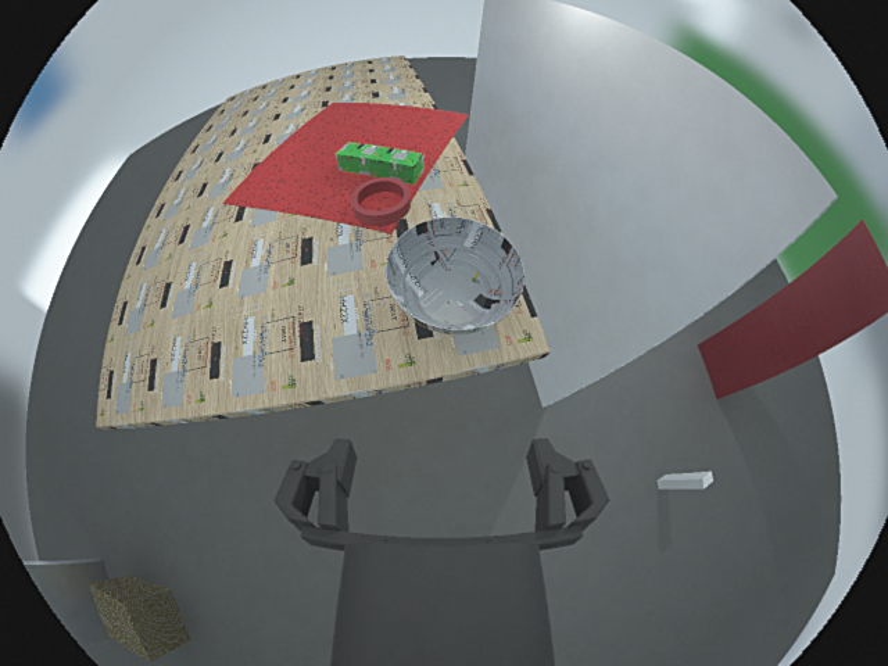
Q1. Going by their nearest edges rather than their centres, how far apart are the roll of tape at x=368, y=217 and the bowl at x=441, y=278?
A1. 83mm

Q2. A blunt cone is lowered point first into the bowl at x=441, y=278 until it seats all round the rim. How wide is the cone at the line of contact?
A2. 159mm

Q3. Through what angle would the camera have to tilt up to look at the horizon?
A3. 66 deg

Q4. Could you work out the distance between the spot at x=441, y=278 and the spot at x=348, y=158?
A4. 304mm

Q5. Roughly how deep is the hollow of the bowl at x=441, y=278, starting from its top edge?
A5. 61mm

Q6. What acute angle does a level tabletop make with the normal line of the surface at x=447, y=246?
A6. 37 deg

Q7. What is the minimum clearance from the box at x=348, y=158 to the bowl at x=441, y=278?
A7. 158mm

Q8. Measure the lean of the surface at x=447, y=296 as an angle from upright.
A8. 90 deg

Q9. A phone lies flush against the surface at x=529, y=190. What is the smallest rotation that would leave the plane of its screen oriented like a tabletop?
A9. 90 deg

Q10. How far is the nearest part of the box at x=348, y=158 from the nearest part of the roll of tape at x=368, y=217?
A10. 21mm

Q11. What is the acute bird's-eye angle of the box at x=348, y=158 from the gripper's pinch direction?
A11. 21 deg

